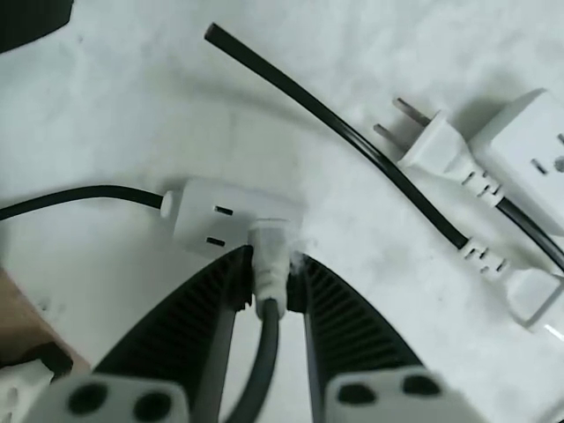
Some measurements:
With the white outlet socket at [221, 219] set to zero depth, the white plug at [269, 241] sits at -0.025 m.
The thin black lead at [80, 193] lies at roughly 0.164 m from the camera.
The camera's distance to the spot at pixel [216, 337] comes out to 0.096 m.
